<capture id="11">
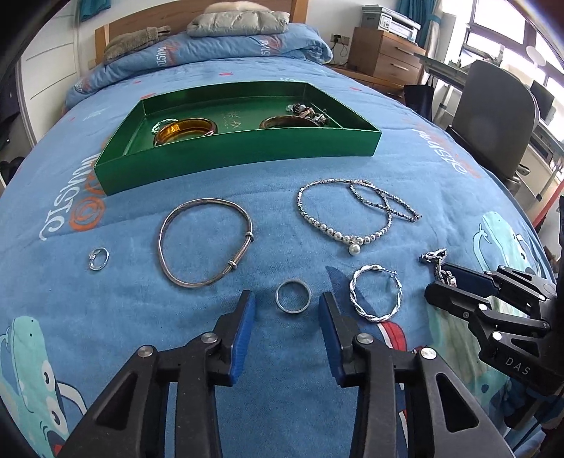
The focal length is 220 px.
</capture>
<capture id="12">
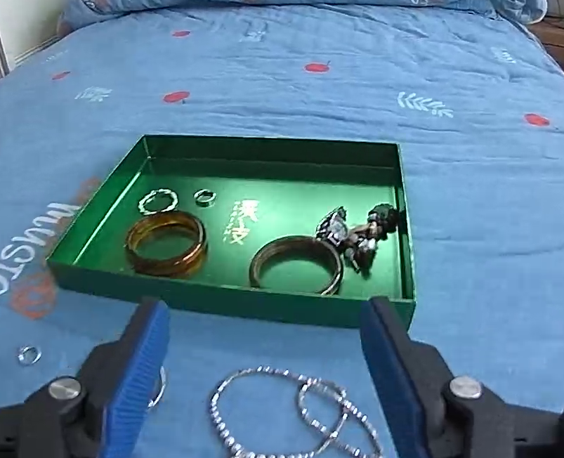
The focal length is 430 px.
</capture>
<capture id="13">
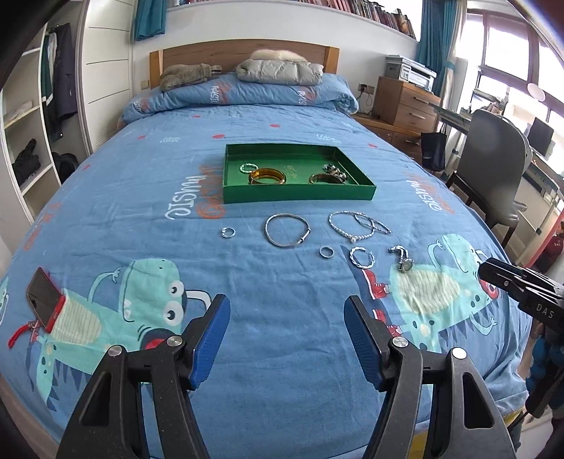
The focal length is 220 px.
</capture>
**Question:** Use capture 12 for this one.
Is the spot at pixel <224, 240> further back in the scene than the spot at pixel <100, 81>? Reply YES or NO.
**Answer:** NO.

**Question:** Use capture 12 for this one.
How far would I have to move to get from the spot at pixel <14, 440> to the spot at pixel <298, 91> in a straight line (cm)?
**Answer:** 63.7 cm.

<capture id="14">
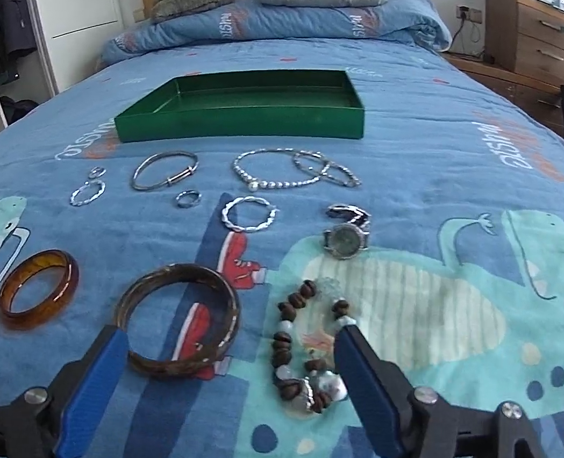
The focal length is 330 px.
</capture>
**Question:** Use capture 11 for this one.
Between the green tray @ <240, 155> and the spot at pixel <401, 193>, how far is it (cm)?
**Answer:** 16.3 cm.

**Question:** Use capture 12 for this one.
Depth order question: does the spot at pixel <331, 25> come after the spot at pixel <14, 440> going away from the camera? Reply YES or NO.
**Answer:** YES.

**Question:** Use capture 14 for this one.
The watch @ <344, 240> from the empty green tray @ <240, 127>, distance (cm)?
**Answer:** 20.6 cm.

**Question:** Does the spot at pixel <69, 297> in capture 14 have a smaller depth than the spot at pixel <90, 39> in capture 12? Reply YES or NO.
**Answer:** YES.

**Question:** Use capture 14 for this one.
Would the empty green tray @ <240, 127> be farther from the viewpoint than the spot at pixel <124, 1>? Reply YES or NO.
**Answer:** NO.

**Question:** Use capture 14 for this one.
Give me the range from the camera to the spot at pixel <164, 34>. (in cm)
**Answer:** 123.3 cm.

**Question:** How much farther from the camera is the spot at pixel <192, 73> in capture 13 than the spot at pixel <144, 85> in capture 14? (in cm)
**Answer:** 28.1 cm.

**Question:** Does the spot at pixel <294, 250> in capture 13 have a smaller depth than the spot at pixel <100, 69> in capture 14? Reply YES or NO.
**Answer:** YES.

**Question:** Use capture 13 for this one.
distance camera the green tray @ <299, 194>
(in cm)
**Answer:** 38.5 cm.

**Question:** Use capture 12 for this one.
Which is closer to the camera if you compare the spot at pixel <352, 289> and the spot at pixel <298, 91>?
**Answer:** The spot at pixel <352, 289>.

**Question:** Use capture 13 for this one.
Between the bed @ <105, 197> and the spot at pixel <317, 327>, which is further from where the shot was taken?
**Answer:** The bed @ <105, 197>.

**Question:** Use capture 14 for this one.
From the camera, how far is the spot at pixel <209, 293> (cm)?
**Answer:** 19.4 cm.

